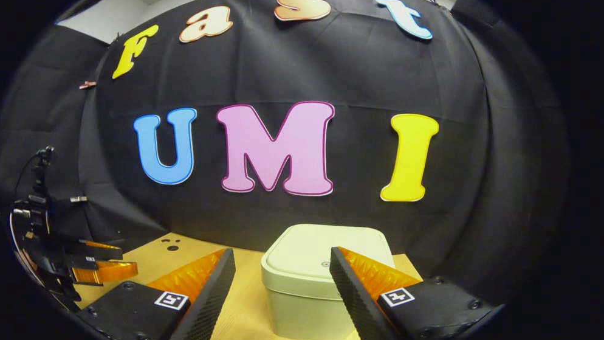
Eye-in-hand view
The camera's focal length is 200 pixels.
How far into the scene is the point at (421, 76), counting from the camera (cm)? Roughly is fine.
Around 44 cm.

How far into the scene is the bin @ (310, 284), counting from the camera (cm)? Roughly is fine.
Around 21 cm.

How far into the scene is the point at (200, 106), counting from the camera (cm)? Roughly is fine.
Around 52 cm.

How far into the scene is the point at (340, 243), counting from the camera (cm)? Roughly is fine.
Around 32 cm.

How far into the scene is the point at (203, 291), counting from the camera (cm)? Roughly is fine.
Around 7 cm.

